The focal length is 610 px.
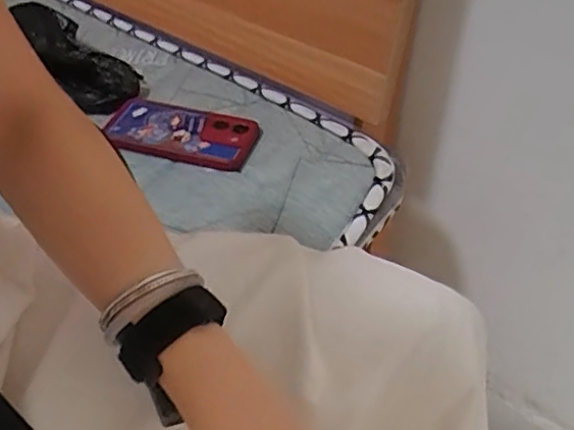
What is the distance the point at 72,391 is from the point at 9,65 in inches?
7.99

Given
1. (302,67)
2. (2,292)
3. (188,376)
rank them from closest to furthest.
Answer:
(188,376) < (2,292) < (302,67)

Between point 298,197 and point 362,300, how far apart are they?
18.5 cm

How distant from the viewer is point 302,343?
0.409m

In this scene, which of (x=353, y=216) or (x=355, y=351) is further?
(x=353, y=216)

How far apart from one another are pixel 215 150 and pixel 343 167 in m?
0.134

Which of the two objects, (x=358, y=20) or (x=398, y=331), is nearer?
(x=398, y=331)

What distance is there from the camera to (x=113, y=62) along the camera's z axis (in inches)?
28.35

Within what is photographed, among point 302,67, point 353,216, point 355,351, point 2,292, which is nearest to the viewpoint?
point 2,292

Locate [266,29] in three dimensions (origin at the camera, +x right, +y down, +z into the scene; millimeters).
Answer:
(-23, -208, 687)

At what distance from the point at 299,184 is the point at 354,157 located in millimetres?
71

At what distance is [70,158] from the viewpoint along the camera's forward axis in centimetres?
31.5

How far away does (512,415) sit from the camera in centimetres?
89.8

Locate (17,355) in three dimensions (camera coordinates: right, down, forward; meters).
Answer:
(-0.170, 0.088, 0.371)

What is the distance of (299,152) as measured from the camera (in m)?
0.649

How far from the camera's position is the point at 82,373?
385 millimetres

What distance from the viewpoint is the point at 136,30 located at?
82.2 centimetres

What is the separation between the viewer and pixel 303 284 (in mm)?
433

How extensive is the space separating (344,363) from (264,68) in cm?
41.3

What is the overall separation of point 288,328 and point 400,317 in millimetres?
84

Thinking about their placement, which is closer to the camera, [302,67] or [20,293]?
[20,293]

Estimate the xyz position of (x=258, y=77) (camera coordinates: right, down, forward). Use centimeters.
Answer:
(-3.4, -16.2, 72.3)

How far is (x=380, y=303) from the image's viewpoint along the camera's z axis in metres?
0.442
